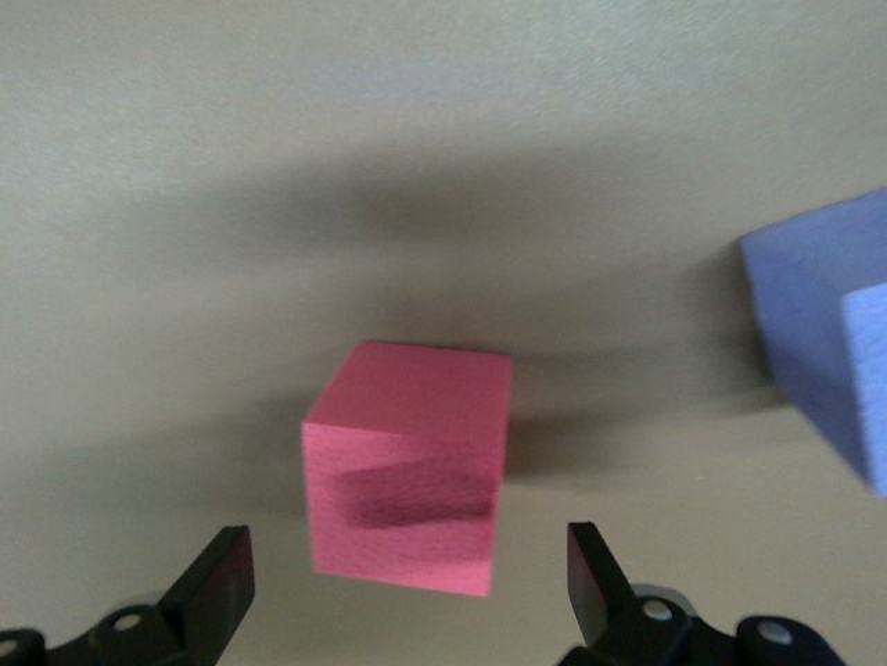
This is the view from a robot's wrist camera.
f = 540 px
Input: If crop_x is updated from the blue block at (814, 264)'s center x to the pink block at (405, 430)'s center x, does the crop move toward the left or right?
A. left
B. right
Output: A.
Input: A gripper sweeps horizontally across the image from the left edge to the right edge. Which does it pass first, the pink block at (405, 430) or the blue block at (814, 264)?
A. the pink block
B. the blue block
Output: A.
